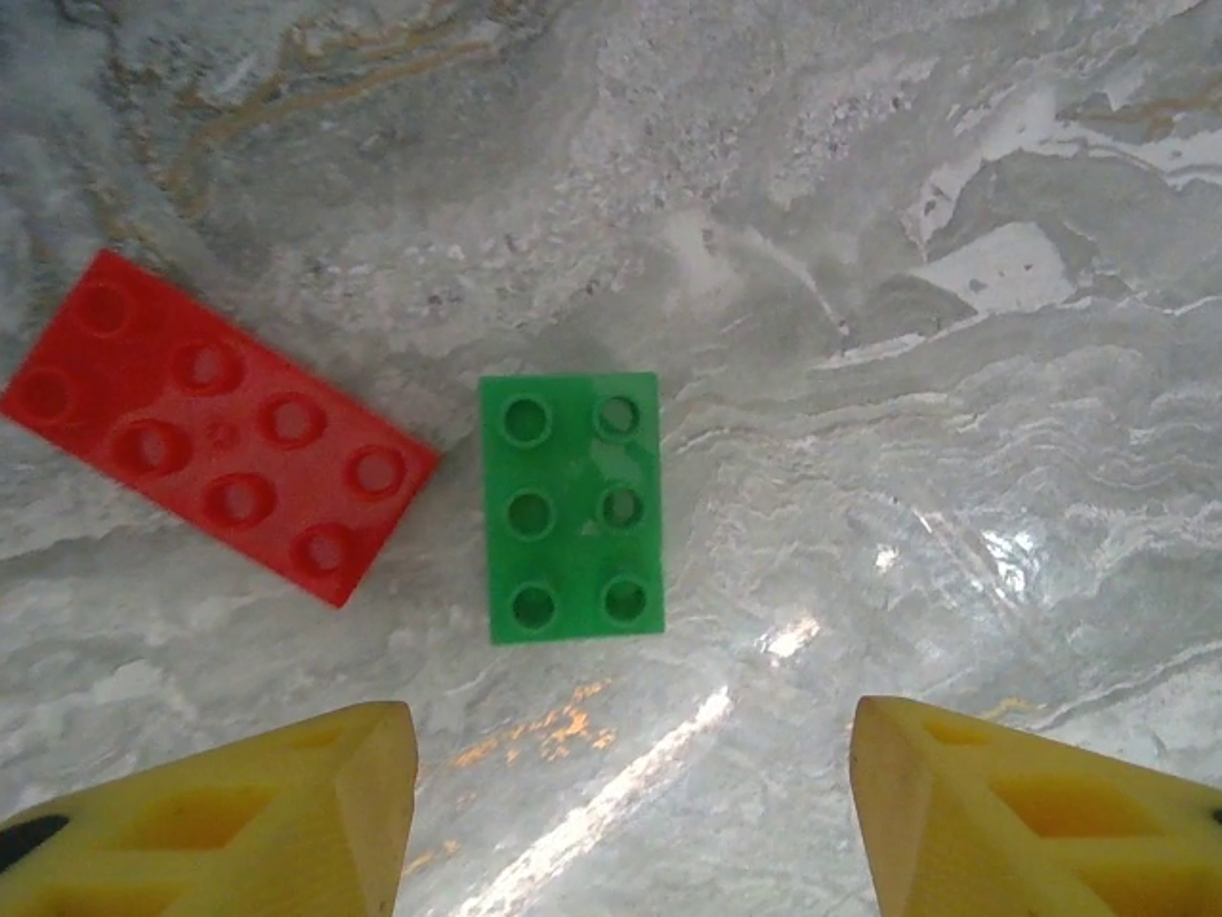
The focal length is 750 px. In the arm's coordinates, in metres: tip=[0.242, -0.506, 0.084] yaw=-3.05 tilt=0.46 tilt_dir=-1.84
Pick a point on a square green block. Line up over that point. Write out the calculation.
Square green block: at (569, 440)
Where the gripper would land: (590, 651)
Offset right in the image ~ -0.003 m
Offset up in the image ~ 0.038 m
Image right, in the arm's axes = (cos(yaw), sin(yaw)) = (cos(-3.05), sin(-3.05)) = (-0.996, -0.091)
Image up, in the arm's axes = (-sin(yaw), cos(yaw)) = (0.091, -0.996)
Move = offset right * image right + offset up * image up = -0.003 * (-0.996, -0.091) + 0.038 * (0.091, -0.996) = (0.006, -0.038) m
New position = tip + move = (0.242, -0.506) + (0.006, -0.038) = (0.248, -0.544) m
Length of the move = sqrt(0.006**2 + (-0.038)**2) = 0.038 m
Lined up already (within 0.02 m)? 0.038 >= 0.02, so no
